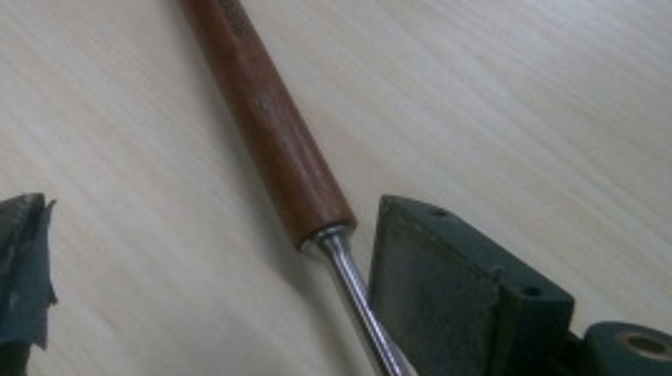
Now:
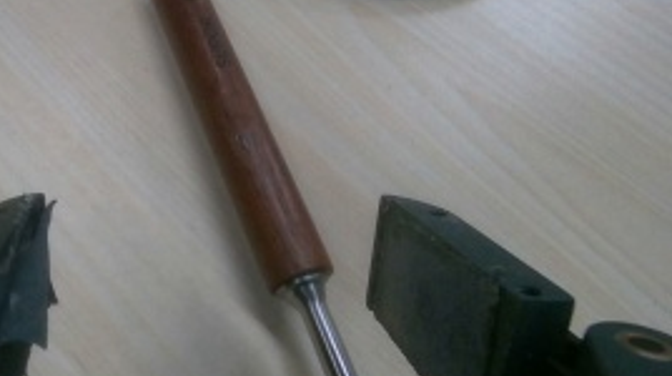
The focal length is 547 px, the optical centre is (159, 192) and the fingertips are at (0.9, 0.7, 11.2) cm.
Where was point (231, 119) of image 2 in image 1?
[249, 84]
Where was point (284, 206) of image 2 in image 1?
[305, 164]
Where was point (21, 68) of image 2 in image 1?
[43, 47]
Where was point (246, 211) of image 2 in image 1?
[269, 170]
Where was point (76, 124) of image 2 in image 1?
[98, 97]
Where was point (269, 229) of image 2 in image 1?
[291, 185]
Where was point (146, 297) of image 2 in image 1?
[172, 257]
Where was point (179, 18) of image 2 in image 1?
out of view
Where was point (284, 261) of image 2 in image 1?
[308, 216]
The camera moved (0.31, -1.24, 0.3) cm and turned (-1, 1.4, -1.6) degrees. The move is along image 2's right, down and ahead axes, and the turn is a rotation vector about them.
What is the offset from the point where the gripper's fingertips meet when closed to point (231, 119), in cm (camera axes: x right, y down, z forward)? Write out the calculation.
Match in image 1: (249, 84)
Lens distortion: small
Corrected for the turn = (249, 84) rotated by (1, -1.4, 1.6) degrees = (239, 77)
Parallax in y = 77 − 119 = -42 px
Pixels from centre = 77 − 192 = -115 px
Depth = (focal length × move down − pixels from centre × move ahead) ÷ parallax = (547 × (-1.24) − (-115) × 0.3) ÷ (-42) = (-678.28 − (-34.5)) ÷ (-42) = -643.78 ÷ (-42) = 15.3 cm
Right of the camera = (x − centre x) × depth ÷ focal length = (231 − 159) × 15.3 ÷ 547 = 2.0 cm
Down from the camera = (y − centre y) × depth ÷ focal length = (119 − 192) × 15.3 ÷ 547 = -2.0 cm
Offset = (right, down, depth) − fingertips = (2.0, -2.0, 15.3) − (0.9, 0.7, 11.2) = (1.1, -2.7, 4.1) cm
Between the fingers? no
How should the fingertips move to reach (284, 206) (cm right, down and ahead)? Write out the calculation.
Match in image 1: (305, 164)
Lens distortion: small
Corrected for the turn = (305, 164) rotated by (1, -1.4, 1.6) degrees = (292, 159)
Parallax in y = 159 − 206 = -47 px
Pixels from centre = 159 − 192 = -33 px
Depth = (focal length × move down − pixels from centre × move ahead) ÷ parallax = (547 × (-1.24) − (-33) × 0.3) ÷ (-47) = (-678.28 − (-9.9)) ÷ (-47) = -668.38 ÷ (-47) = 14.2 cm
Right of the camera = (x − centre x) × depth ÷ focal length = (284 − 159) × 14.2 ÷ 547 = 3.2 cm
Down from the camera = (y − centre y) × depth ÷ focal length = (206 − 192) × 14.2 ÷ 547 = 0.4 cm
Offset = (right, down, depth) − fingertips = (3.2, 0.4, 14.2) − (0.9, 0.7, 11.2) = (2.3, -0.3, 3.0) cm
Between the fingers? no
